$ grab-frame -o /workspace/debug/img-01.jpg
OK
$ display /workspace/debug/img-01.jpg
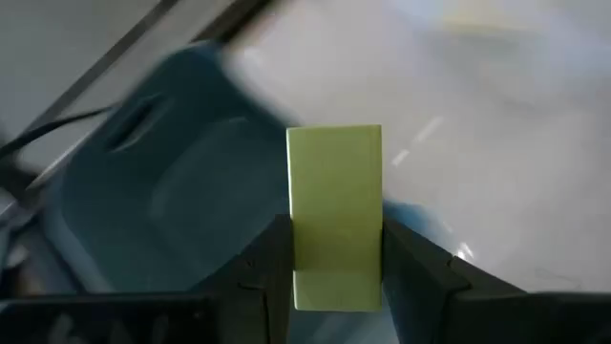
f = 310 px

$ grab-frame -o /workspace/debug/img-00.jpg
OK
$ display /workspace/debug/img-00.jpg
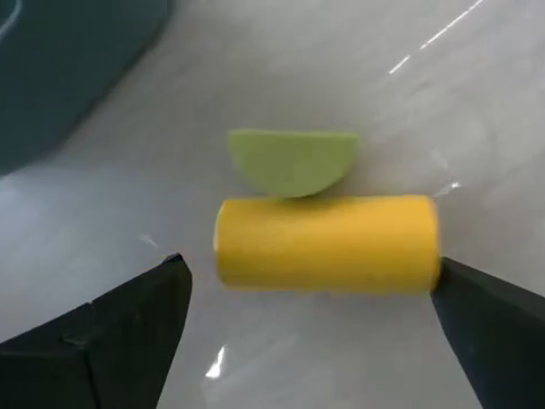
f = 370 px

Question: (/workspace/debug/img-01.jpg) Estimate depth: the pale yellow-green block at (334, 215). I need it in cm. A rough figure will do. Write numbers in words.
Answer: Ten centimetres.

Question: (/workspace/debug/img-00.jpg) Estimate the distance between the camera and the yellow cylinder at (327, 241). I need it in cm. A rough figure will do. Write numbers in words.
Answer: Eleven centimetres.

